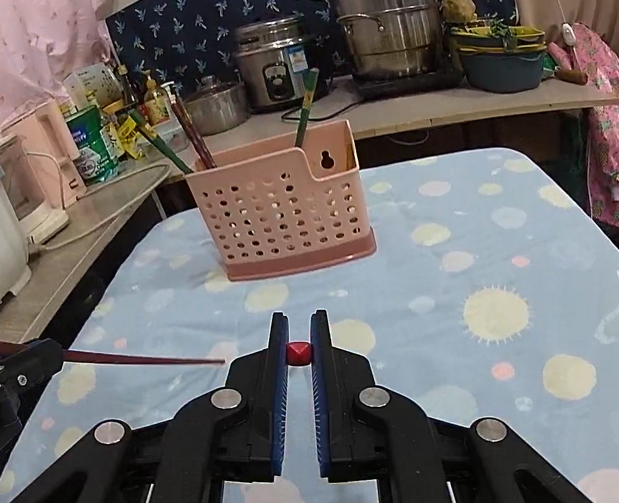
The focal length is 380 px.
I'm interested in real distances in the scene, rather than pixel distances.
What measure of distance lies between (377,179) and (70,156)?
0.65 meters

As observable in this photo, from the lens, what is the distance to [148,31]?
111.6cm

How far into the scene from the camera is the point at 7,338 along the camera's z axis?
1.186ft

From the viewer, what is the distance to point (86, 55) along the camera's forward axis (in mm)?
1034

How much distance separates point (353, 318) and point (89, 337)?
348mm

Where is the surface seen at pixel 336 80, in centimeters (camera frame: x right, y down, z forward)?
(9.6, -59.7, 122.4)

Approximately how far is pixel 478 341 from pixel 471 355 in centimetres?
1.6

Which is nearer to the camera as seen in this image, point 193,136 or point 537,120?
point 193,136

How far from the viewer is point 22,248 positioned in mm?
457

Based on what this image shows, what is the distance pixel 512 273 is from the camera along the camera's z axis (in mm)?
341

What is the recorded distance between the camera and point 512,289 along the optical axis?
32.5 cm

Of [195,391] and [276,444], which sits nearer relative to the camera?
[276,444]

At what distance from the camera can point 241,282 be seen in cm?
45.5

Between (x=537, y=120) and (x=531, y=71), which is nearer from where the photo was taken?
(x=531, y=71)

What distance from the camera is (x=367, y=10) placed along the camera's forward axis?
759 mm

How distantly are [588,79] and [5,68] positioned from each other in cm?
154.7

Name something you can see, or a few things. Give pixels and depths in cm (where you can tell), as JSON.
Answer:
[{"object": "rice cooker", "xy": [272, 70], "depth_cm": 93.1}, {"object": "counter", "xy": [481, 106], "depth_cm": 69.7}, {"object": "bright red chopstick", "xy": [297, 353]}]

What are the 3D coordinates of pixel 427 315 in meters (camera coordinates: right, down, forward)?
(0.109, 0.059, 0.335)
